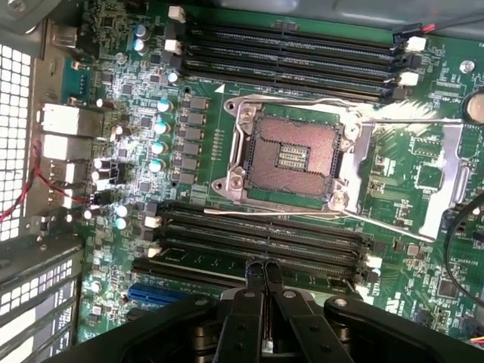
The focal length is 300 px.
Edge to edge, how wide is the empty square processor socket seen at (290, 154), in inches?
Approx. 2.3in
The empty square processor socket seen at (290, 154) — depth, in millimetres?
Approx. 202mm
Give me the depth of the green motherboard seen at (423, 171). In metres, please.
Approx. 0.196m
